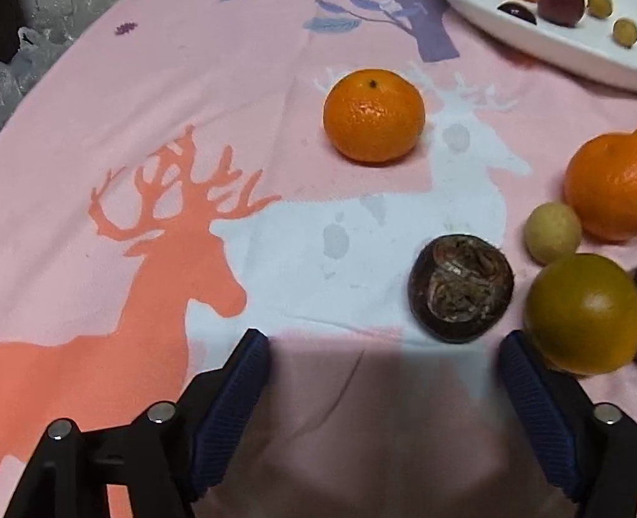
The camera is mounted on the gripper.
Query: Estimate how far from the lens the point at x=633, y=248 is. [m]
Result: Estimated at 0.120 m.
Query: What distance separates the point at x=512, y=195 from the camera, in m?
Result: I'd estimate 0.144 m.
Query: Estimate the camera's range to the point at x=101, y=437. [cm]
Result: Somewhere near 7.5 cm.
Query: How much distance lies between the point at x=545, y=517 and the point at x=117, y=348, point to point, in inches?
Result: About 6.1 in, straight-line.
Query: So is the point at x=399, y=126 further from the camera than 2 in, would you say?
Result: Yes.
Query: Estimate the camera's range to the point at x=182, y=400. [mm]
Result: I'd say 85 mm.
